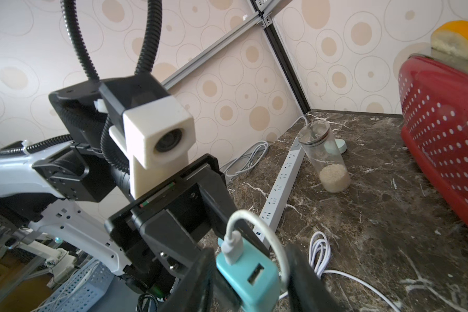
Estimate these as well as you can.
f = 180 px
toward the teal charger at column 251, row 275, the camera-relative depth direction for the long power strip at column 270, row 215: closer
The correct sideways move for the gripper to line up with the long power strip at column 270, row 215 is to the right.
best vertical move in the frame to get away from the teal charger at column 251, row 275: up
